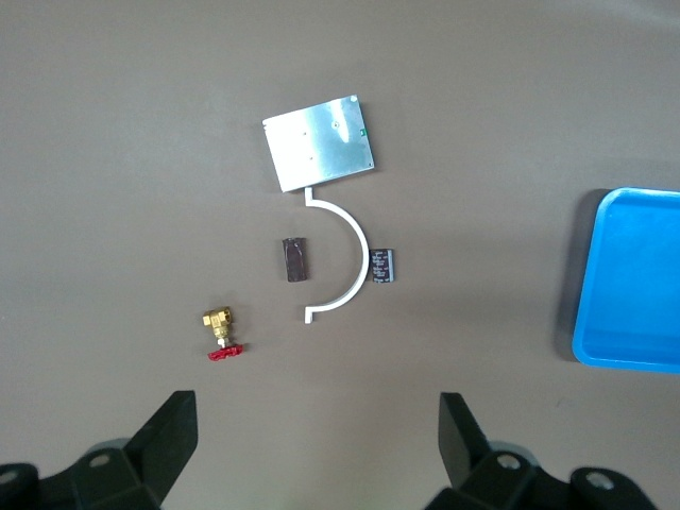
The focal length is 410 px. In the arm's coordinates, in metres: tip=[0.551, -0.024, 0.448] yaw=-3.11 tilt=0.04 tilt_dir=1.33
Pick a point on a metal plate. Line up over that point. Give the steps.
Metal plate: pixel (317, 142)
Spot straight below the gripper: (340, 261)
Error right in the picture: about -0.026 m
Error up in the picture: about 0.166 m
Picture right, in the arm's axes = (cos(yaw), sin(yaw)) = (cos(-3.11), sin(-3.11)) = (-1.000, -0.032)
Picture up, in the arm's axes = (-sin(yaw), cos(yaw)) = (0.032, -1.000)
Move = error right * picture right + error up * picture up = -0.026 * (-1.000, -0.032) + 0.166 * (0.032, -1.000) = (0.031, -0.165) m
Target = tip + move = (0.551, -0.024) + (0.031, -0.165) = (0.582, -0.189) m
Distance to move = sqrt(0.031^2 + (-0.165)^2) = 0.168 m
Lined up before moving (within 0.02 m)? 0.168 >= 0.02, so no
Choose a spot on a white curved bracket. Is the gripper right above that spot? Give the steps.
White curved bracket: pixel (310, 201)
Spot straight below the gripper: (340, 261)
Error right in the picture: about -0.038 m
Error up in the picture: about 0.089 m
Picture right, in the arm's axes = (cos(yaw), sin(yaw)) = (cos(-3.11), sin(-3.11)) = (-1.000, -0.032)
Picture up, in the arm's axes = (-sin(yaw), cos(yaw)) = (0.032, -1.000)
Move = error right * picture right + error up * picture up = -0.038 * (-1.000, -0.032) + 0.089 * (0.032, -1.000) = (0.041, -0.088) m
Target = tip + move = (0.551, -0.024) + (0.041, -0.088) = (0.592, -0.112) m
Distance to move = sqrt(0.041^2 + (-0.088)^2) = 0.097 m
Lined up (within 0.02 m)? 0.097 >= 0.02, so no
